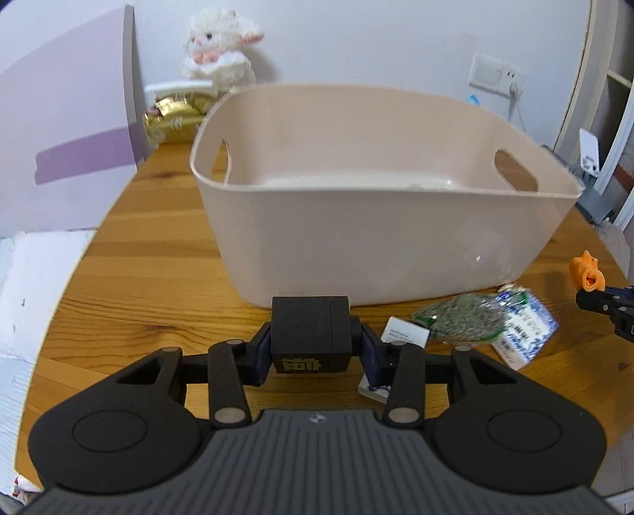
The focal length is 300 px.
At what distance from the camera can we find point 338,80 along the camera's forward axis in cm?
57.2

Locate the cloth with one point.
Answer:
(586, 273)

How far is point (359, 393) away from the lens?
177mm

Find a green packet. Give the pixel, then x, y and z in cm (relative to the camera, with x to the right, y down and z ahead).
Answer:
(455, 321), at (9.6, 4.4, 18.6)

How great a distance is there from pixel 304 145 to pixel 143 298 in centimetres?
22.8

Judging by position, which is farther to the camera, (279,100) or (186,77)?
(186,77)

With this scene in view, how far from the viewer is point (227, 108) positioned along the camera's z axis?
9.25 inches

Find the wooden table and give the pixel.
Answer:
(150, 253)

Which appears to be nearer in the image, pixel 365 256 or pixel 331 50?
pixel 365 256

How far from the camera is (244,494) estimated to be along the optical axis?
3.7cm

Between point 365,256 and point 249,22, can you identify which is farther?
point 249,22

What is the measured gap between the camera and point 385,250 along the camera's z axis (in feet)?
0.551

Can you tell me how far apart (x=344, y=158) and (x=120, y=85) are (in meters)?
0.519

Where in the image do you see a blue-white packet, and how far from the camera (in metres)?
[522,332], 0.184 metres

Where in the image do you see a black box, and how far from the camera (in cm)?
(311,332), 12.7 cm

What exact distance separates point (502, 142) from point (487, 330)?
0.217 m

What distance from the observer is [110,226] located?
0.283 metres

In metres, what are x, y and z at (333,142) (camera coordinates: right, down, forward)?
(0.019, -0.130, 0.315)

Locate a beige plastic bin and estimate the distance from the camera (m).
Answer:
[356, 221], 0.148 m

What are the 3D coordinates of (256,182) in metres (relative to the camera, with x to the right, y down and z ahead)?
(-0.068, -0.085, 0.322)

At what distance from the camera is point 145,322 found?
0.204m

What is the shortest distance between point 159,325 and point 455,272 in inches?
8.97

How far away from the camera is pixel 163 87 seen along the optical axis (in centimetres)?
37.1
